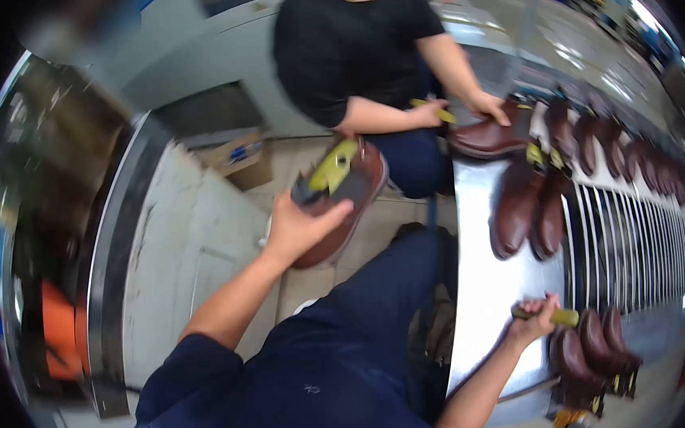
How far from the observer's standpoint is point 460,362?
1.345 ft

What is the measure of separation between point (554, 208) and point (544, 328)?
0.282 m

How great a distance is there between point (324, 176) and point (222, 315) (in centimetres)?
24.7

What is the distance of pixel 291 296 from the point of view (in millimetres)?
1238

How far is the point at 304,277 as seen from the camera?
1.251 metres

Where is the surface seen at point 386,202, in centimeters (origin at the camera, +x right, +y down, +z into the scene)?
(23.0, -6.0, 128.1)

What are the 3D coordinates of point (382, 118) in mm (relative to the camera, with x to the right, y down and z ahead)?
(97, -239, 572)

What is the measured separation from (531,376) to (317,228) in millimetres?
583

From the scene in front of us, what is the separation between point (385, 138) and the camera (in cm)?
65.3

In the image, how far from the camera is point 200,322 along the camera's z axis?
0.984 feet

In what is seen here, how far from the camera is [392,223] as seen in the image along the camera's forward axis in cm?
132.2

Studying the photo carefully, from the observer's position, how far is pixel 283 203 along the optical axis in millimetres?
315

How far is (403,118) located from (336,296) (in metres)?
0.473

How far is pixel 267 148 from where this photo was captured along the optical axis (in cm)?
157.4

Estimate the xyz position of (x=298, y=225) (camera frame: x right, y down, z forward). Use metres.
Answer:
(-0.057, 0.015, 0.321)

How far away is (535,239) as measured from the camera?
1.417 feet

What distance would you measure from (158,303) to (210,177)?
17.01 inches

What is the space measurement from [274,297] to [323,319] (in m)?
0.722
